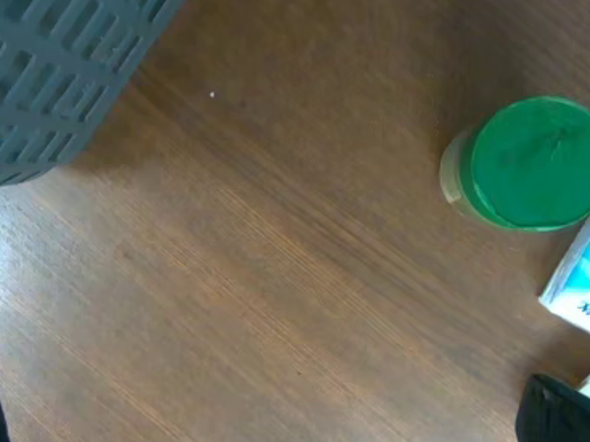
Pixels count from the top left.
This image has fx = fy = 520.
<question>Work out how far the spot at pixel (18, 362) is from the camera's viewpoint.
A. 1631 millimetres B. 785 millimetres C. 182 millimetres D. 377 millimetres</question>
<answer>D</answer>
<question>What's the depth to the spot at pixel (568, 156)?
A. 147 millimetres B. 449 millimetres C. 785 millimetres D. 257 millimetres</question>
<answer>D</answer>
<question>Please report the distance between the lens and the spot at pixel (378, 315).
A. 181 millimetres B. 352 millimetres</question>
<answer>B</answer>
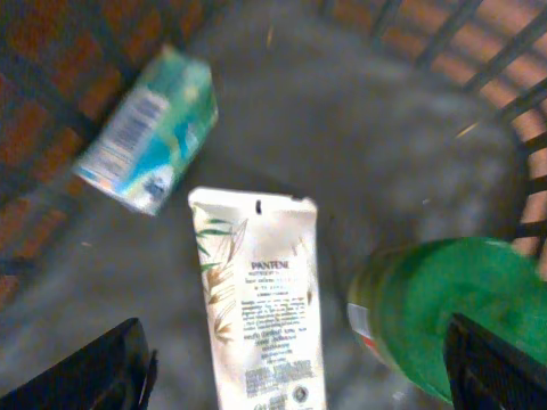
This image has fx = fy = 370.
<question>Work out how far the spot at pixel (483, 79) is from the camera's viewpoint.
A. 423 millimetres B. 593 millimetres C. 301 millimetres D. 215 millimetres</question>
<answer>D</answer>
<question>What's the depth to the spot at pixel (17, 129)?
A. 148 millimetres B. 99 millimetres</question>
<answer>A</answer>
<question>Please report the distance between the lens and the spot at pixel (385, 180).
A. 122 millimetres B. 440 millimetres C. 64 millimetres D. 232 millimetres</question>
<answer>D</answer>
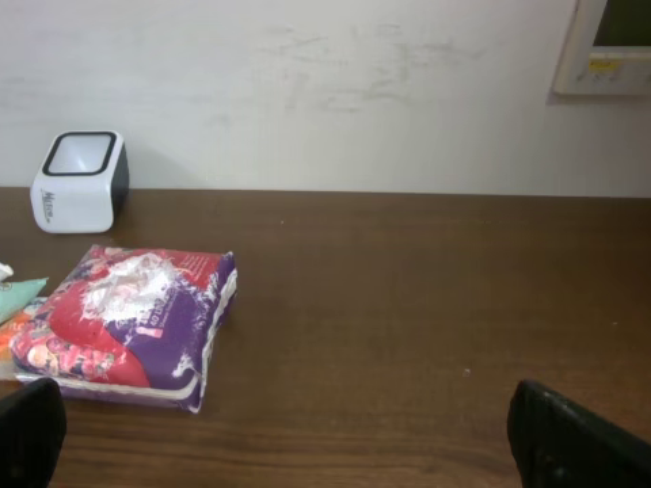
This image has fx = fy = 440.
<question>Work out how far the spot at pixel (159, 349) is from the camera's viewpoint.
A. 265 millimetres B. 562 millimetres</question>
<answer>A</answer>
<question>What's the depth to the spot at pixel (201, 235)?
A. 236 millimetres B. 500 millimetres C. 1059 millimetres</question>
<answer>B</answer>
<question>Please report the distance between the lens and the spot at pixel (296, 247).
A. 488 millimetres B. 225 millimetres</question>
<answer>A</answer>
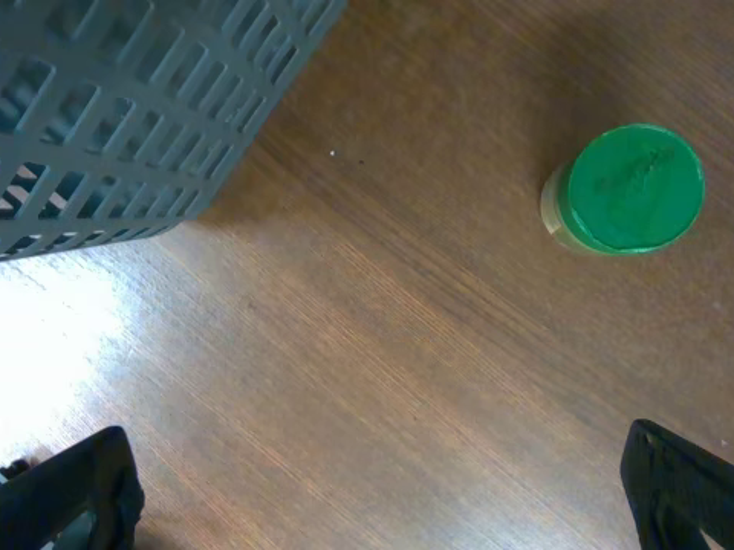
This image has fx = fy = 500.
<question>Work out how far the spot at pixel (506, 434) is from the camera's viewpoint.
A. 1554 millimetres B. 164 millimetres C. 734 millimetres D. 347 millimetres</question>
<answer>D</answer>
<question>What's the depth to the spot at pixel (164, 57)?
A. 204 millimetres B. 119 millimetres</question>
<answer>A</answer>
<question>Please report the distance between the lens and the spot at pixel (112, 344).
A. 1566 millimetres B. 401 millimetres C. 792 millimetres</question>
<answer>B</answer>
